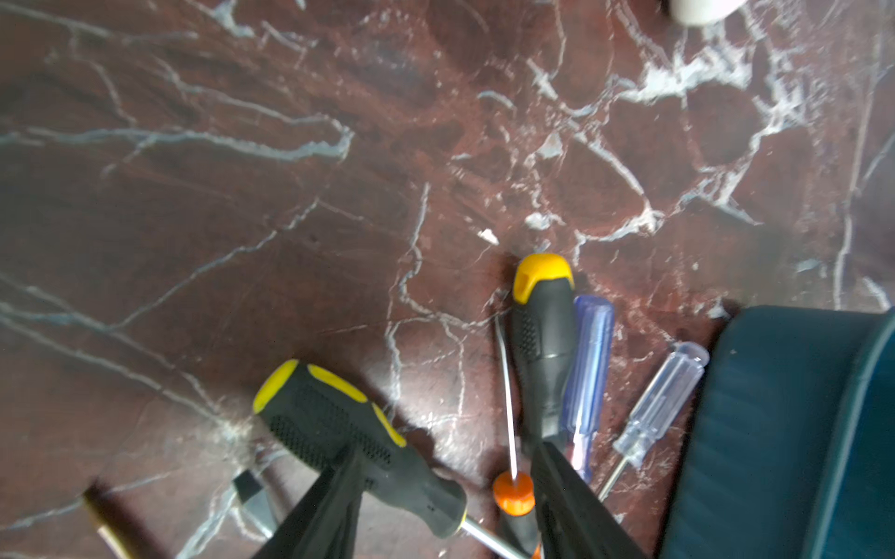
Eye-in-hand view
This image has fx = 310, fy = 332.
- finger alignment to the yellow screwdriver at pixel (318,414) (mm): 38 left, 12 up
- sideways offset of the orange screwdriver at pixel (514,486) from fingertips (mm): 30 right
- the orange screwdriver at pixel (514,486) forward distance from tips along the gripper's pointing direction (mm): 24
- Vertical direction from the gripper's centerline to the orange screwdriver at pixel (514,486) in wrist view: down
